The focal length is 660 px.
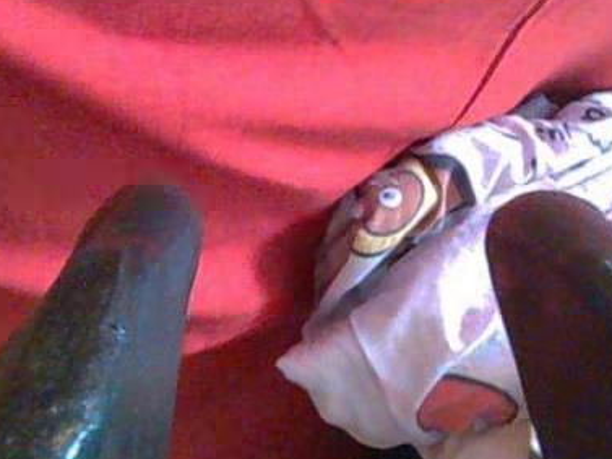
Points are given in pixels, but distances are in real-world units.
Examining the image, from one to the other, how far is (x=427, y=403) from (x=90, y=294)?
1.103 feet

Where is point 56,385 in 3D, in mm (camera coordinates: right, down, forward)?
(-23, 14, 60)

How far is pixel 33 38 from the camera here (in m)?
0.136

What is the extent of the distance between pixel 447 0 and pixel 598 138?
27.9 centimetres

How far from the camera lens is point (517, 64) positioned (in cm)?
29.0

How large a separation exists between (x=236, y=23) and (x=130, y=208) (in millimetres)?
85

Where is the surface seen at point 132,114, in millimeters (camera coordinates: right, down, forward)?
(-45, -30, 168)

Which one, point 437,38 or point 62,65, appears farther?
point 437,38

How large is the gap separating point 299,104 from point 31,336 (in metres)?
0.154

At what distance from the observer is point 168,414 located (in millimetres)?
83

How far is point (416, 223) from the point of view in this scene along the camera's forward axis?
36.4cm

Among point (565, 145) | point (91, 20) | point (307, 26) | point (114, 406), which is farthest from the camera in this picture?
point (565, 145)

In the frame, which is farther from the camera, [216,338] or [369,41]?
[216,338]

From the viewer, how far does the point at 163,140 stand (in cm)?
18.3

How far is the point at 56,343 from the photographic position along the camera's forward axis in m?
0.064

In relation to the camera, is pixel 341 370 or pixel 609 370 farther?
pixel 341 370

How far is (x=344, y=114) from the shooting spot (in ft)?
0.764

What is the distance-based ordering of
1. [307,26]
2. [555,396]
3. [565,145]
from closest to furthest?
1. [555,396]
2. [307,26]
3. [565,145]

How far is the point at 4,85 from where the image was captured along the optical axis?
144 mm

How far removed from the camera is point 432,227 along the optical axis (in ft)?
1.255

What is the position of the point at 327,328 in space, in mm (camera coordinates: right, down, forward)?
(11, 57, 384)

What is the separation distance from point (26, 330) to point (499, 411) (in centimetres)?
34.8

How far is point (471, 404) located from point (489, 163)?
139 mm
